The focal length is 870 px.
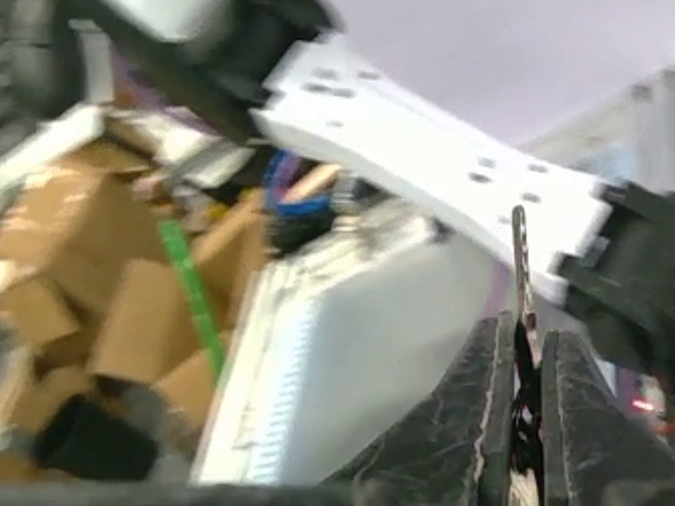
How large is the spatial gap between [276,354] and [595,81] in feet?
1.413

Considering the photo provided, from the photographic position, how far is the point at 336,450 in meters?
0.768

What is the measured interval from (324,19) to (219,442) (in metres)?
0.528

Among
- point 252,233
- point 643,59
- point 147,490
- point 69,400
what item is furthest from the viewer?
point 69,400

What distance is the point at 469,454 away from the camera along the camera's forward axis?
88 millimetres

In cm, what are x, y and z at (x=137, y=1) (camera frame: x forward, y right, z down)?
(46.3, -9.5, -12.5)

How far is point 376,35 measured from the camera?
762 millimetres

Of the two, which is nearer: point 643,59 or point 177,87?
point 177,87

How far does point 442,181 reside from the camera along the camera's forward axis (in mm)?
459

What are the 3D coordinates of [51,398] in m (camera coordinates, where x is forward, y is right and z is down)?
(2.804, -0.807, 0.426)

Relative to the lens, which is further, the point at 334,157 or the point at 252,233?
the point at 252,233

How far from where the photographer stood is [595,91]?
75.3 centimetres

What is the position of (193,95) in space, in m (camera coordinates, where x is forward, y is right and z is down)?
(0.496, -0.073, -0.085)

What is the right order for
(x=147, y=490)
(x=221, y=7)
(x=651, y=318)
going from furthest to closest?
(x=221, y=7) > (x=651, y=318) > (x=147, y=490)

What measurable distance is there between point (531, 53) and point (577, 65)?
4.2 centimetres

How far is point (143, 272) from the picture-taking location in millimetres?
1242

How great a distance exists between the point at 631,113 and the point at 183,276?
67.5 centimetres

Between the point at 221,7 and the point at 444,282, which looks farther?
the point at 444,282

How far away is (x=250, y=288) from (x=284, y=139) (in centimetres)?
60.2

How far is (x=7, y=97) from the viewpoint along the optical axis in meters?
0.734

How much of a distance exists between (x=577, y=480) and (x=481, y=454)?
1.2 centimetres

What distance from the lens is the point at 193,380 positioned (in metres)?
1.116

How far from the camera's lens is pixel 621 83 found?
2.428 ft
